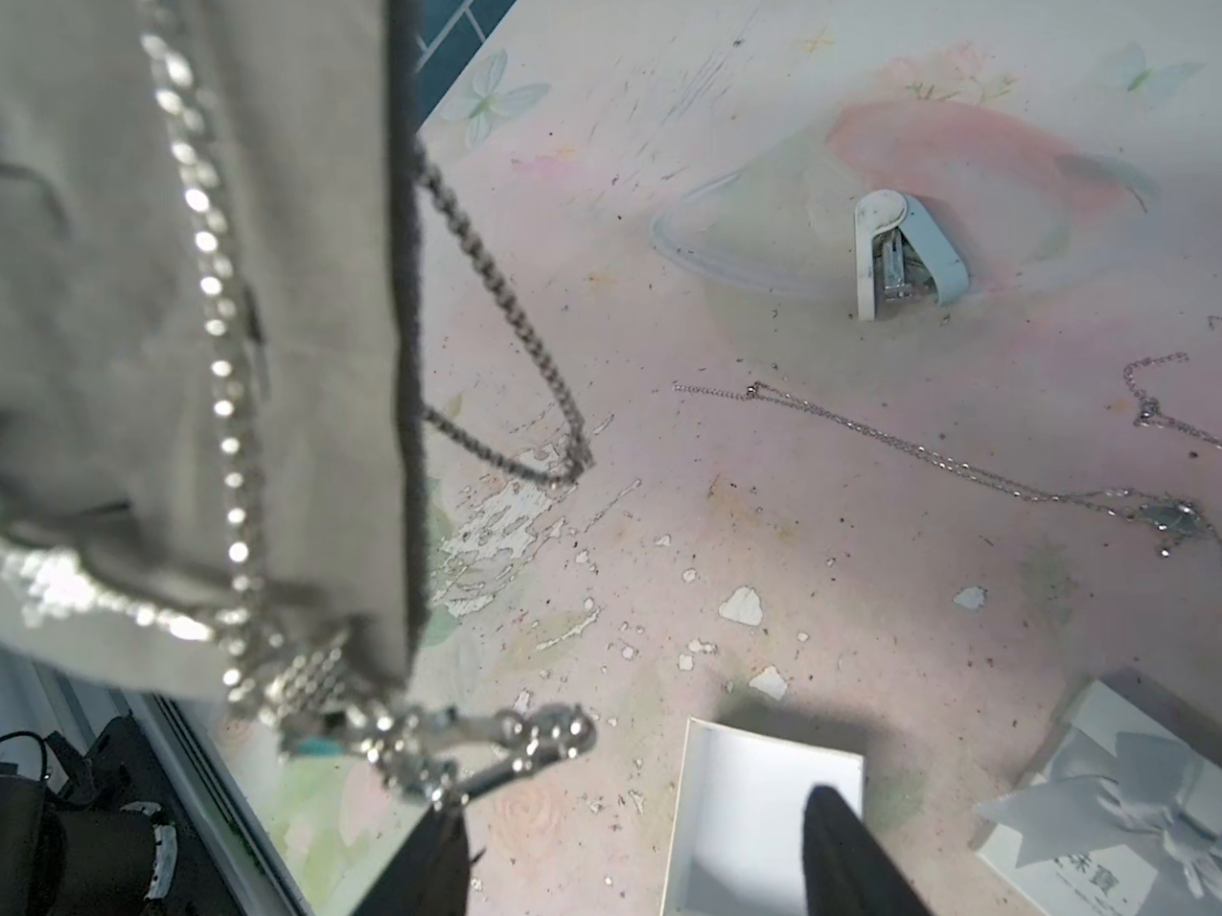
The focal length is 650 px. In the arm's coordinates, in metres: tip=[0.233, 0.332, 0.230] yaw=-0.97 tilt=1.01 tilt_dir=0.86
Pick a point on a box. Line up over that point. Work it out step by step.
Box: pixel (765, 836)
Spot straight below the gripper: (815, 823)
Offset right in the picture ≈ -0.021 m
Offset up in the picture ≈ -0.005 m
Picture right, in the arm's axes = (cos(yaw), sin(yaw)) = (cos(-0.97), sin(-0.97)) = (0.565, -0.825)
Picture up, in the arm's axes = (-sin(yaw), cos(yaw)) = (0.825, 0.565)
Move = offset right × picture right + offset up × picture up = -0.021 × (0.565, -0.825) + (-0.005) × (0.825, 0.565) = (-0.016, 0.015) m
Goal = tip + move = (0.233, 0.332) + (-0.016, 0.015) = (0.217, 0.347) m
Length of the move = √((-0.016)² + 0.015²) = 0.022 m
Already lined up (within 0.02 m)? 0.022 ≥ 0.02, so no
